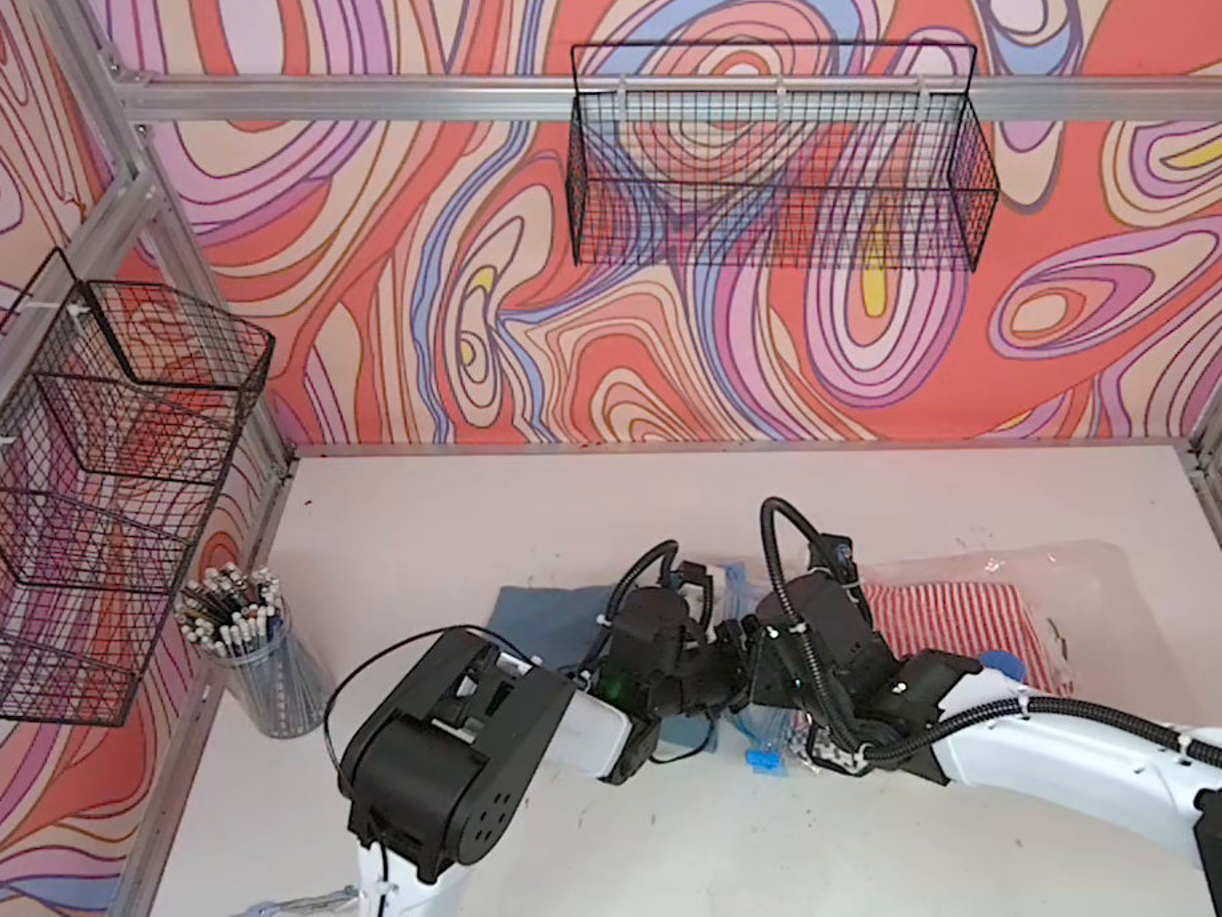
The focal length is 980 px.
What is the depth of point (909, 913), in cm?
87.3
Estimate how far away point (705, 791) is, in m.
0.943
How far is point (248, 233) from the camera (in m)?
1.029
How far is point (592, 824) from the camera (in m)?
0.916
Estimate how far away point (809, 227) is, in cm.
104.0
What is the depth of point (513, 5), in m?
0.872
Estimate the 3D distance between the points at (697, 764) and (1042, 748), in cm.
39.6
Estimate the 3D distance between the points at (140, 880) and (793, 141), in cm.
95.7
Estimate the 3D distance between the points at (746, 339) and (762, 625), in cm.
54.9
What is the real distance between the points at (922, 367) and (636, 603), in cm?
54.5
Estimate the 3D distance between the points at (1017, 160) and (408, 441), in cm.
79.1
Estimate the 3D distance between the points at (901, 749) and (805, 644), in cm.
9.8
